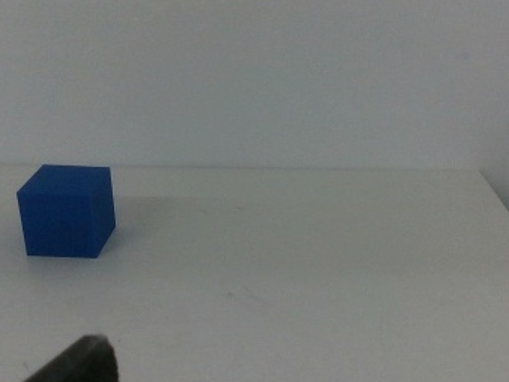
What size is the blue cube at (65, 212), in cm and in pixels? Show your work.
True span ≈ 6.8 cm
Edges: (20, 212), (113, 212)
Span in the image = 113 - 20 = 93 px
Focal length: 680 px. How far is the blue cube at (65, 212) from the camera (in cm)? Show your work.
Depth = focal length · true span / span in the image = 680 · 6.8 / 93 = 49.7 cm
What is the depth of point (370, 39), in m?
0.61
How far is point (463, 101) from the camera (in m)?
0.64
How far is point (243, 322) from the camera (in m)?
0.43
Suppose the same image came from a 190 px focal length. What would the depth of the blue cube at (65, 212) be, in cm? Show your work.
Depth = focal length · true span / span in the image = 190 · 6.8 / 93 = 13.9 cm
